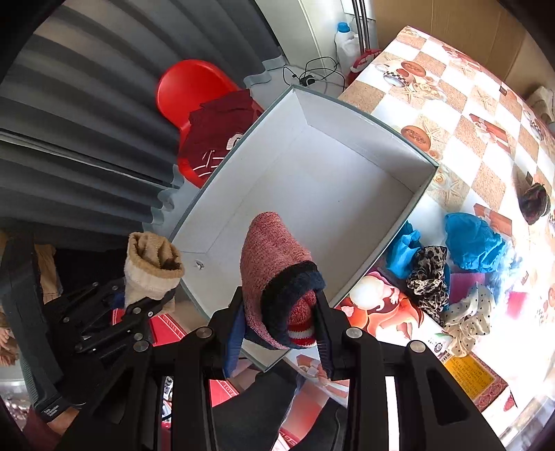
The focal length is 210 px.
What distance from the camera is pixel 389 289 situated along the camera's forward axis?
0.663 feet

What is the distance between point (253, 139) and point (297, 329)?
233mm

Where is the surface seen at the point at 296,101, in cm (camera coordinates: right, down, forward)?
(2.2, -18.7, 25.2)

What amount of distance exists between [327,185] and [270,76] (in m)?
1.132

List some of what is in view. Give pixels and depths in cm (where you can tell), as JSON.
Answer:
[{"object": "beige sock", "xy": [153, 267], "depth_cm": 13.7}, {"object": "leopard-print cloth", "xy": [428, 278], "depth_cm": 18.2}, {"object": "white box", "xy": [312, 187], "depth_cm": 30.2}, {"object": "pink knitted sock", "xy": [274, 267], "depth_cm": 9.4}, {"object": "dotted cloth", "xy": [468, 319]}, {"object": "checked cloth", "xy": [461, 115]}]

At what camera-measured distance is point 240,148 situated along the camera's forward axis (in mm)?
244

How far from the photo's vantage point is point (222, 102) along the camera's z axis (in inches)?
26.81

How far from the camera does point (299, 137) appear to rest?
31.6 cm

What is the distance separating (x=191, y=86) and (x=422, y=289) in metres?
0.910

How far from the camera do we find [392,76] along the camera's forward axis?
26.8 cm

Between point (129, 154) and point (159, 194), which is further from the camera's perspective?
point (159, 194)

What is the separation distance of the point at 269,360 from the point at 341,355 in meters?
0.170

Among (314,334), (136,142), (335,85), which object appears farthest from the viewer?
(335,85)

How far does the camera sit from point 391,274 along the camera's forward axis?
0.216m

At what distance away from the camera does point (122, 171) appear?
2.534 ft

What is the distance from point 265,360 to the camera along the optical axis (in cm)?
20.8

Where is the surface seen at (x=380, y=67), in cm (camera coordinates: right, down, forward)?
(19.0, -32.3, 27.6)

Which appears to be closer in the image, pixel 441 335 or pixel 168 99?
pixel 441 335
